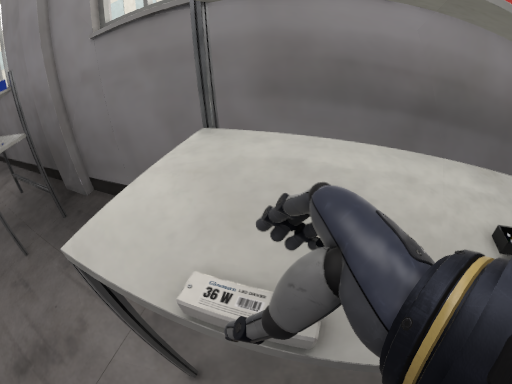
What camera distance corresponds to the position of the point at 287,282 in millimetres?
100

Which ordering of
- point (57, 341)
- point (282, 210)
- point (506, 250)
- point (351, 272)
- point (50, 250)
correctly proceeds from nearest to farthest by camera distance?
point (351, 272)
point (282, 210)
point (506, 250)
point (57, 341)
point (50, 250)

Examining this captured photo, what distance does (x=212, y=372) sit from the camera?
0.854 metres

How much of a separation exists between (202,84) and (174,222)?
477 mm

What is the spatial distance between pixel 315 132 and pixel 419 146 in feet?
1.773

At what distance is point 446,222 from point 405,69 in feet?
2.688

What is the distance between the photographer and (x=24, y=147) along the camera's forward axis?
247.6 centimetres

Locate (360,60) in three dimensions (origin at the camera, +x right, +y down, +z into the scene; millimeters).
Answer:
(455, -573, 862)

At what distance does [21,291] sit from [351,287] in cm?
218.4

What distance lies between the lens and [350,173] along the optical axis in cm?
47.6

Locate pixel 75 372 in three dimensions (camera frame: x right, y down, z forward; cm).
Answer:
(-94.4, 94.4, 73.2)

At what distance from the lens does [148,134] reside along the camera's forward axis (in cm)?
148.5

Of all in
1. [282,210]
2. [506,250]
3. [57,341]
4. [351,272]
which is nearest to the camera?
[351,272]

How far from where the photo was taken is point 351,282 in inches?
3.05

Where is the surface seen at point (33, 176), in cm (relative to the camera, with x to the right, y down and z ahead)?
(-352.4, -24.5, 261.1)

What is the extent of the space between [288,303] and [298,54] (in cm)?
108.8

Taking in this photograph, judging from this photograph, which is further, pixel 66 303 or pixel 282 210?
pixel 66 303

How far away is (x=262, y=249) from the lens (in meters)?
0.323

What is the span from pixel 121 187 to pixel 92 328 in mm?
1292

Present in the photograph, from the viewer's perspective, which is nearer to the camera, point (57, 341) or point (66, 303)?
point (57, 341)

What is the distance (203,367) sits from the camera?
873 mm

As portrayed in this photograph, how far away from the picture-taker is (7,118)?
90.38 inches

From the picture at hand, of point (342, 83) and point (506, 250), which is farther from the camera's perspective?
point (342, 83)
